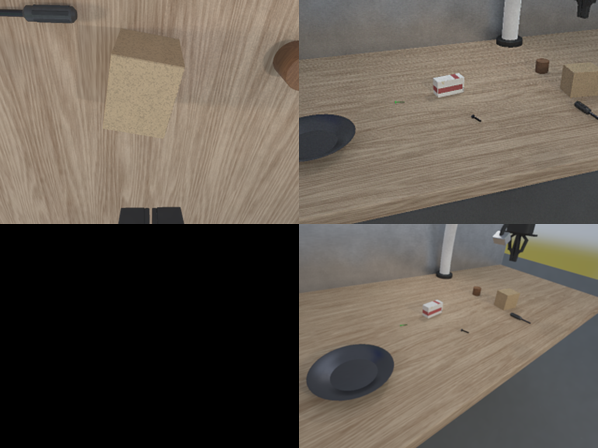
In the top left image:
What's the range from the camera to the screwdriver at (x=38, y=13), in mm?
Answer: Maybe 223 mm.
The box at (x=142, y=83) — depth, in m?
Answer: Its depth is about 0.205 m.
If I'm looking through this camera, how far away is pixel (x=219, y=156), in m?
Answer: I'd say 0.335 m.
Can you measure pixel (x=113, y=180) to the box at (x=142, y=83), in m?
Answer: Close to 0.207 m.
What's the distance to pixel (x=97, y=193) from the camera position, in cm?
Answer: 38.4 cm or so.
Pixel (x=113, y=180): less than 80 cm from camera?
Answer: Yes.
